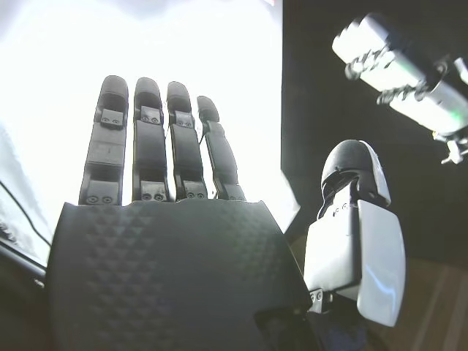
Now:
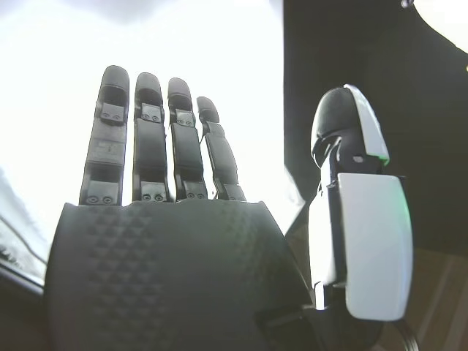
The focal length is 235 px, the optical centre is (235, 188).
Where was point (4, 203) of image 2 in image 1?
[11, 181]
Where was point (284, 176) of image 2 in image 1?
[281, 179]
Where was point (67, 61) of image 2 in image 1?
[85, 50]
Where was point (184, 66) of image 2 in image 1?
[191, 66]
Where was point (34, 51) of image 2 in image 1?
[55, 38]
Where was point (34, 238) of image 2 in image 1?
[36, 218]
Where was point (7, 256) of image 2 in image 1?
[8, 235]
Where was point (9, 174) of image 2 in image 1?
[20, 152]
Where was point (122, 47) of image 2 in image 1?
[136, 43]
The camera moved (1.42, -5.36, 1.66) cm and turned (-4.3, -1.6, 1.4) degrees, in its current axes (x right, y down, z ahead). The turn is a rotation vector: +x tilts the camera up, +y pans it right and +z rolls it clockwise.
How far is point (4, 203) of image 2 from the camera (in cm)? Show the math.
Same point in image 1: (11, 181)
Lens distortion: too large to triangulate
Depth by eye ≈ 34.3 cm
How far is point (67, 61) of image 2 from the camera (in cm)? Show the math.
Same point in image 1: (85, 50)
Lens distortion: too large to triangulate
Depth by eye ≈ 33.6 cm
